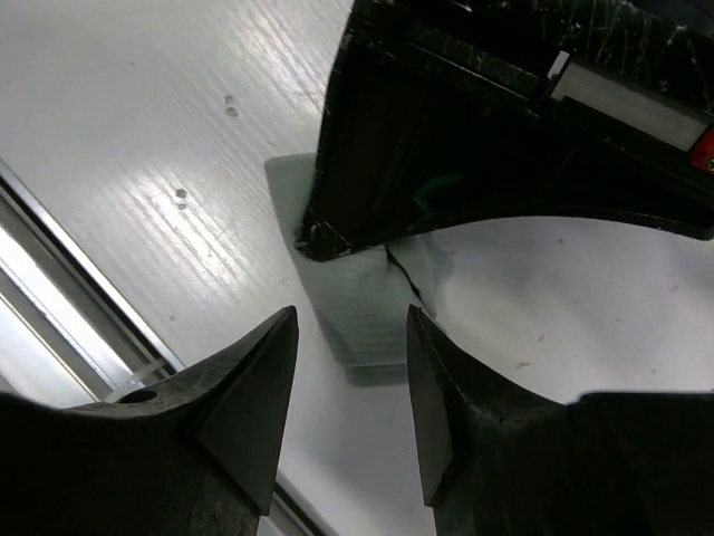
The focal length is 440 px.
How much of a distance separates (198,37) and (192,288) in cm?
10.2

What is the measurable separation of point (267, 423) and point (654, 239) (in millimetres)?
182

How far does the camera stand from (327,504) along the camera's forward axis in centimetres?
18.7

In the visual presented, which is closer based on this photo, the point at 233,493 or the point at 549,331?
the point at 233,493

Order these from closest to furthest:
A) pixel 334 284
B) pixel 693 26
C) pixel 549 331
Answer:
pixel 693 26, pixel 334 284, pixel 549 331

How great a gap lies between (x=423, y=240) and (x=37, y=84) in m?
0.166

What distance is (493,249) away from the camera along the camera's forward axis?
188mm

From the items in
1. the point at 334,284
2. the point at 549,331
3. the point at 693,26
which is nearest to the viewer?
the point at 693,26

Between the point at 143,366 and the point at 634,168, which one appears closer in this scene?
the point at 634,168

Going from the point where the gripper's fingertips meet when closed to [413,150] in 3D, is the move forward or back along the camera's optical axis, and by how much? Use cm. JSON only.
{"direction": "back", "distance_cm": 2.5}

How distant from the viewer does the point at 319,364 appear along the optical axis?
184 millimetres

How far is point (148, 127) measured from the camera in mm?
176

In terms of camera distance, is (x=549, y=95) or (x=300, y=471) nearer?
(x=549, y=95)

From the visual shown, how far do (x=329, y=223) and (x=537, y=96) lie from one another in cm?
7.9

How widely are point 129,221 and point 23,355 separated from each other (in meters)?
0.068

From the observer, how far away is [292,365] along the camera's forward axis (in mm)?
143

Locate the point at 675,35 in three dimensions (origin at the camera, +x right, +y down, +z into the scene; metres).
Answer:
(0.054, -0.040, 0.076)

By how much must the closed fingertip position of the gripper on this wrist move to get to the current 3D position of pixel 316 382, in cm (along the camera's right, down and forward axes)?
(-1.6, 3.1, 3.5)

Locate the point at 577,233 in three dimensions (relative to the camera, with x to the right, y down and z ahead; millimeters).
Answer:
(92, -14, 190)

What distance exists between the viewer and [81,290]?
17.6 centimetres

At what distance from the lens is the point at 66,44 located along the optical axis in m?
0.172

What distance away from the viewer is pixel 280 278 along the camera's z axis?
0.596 feet

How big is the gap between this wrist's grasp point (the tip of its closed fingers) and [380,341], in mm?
32

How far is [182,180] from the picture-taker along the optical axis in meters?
0.178

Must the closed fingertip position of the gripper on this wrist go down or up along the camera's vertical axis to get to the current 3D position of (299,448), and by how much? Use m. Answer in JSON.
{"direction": "down", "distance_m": 0.059}

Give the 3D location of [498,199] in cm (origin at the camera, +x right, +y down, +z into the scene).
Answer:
(3.6, -1.8, 12.1)
